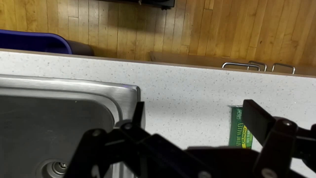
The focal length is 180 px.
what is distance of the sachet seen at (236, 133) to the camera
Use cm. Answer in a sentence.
Measured from the camera, the sachet seen at (236, 133) is 39.7 cm away.
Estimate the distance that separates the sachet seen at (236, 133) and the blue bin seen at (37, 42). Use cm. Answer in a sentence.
Going straight from the sachet seen at (236, 133) to the blue bin seen at (37, 42) covers 77.7 cm.
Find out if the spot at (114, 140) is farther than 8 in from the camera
no
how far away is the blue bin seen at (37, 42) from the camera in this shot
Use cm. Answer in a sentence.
The z-distance from the camera to the blue bin seen at (37, 42) is 71.6 cm.
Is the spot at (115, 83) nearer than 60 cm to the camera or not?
yes
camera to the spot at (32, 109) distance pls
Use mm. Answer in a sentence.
Relative to the camera, the spot at (32, 109) sits at a depth of 346 mm.
